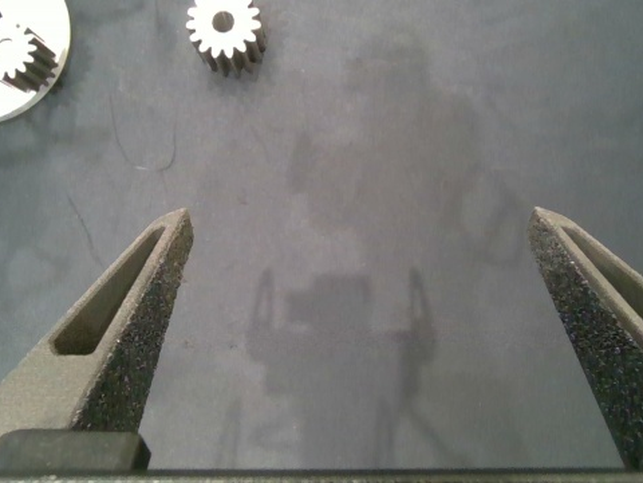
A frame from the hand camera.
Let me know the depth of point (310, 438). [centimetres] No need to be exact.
31
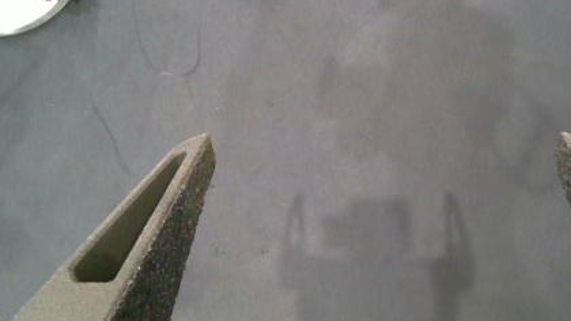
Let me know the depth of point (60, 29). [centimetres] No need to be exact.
35
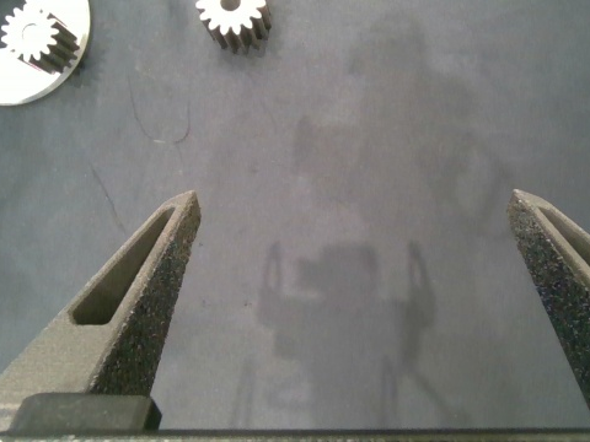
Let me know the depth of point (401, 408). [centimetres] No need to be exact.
30
